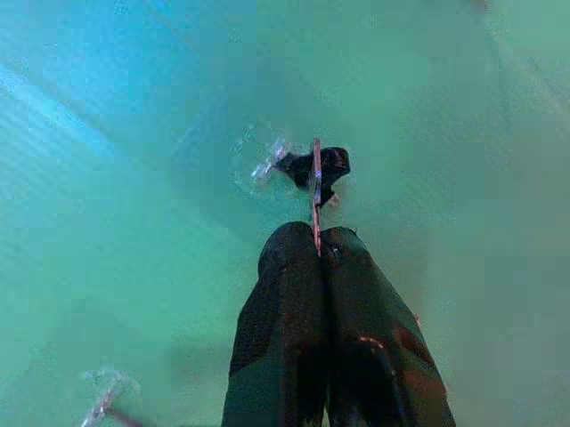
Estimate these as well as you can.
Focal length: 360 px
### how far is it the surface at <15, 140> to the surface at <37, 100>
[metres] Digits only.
0.013

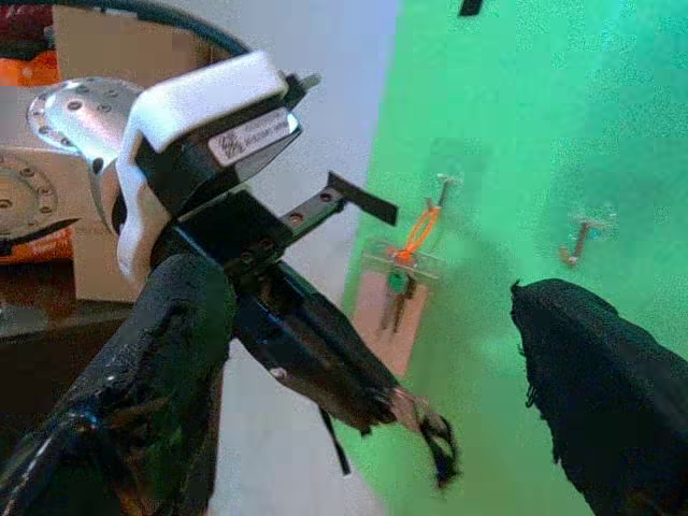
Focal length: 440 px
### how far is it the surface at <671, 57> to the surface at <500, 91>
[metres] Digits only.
0.088

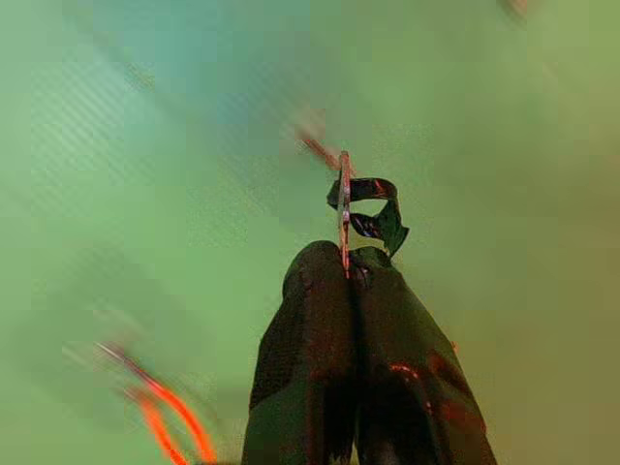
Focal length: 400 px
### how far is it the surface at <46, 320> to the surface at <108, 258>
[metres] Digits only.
0.030

